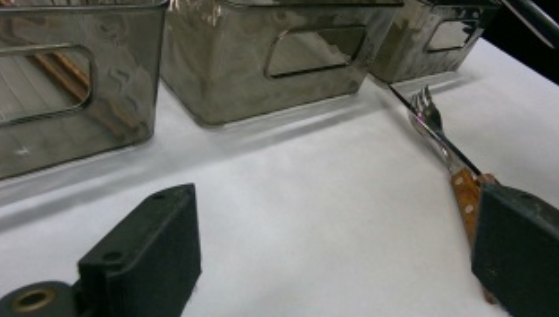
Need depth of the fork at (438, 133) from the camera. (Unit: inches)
I'd say 11.2 inches.

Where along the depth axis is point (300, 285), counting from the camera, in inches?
6.9 inches.

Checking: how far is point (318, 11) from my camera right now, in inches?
It's 8.7 inches away.

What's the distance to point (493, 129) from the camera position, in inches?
Depth: 13.7 inches.

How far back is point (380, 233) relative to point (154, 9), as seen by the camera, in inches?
My estimate is 1.8 inches.

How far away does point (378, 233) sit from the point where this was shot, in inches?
Roughly 8.3 inches from the viewpoint.

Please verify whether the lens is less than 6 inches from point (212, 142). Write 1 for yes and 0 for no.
0

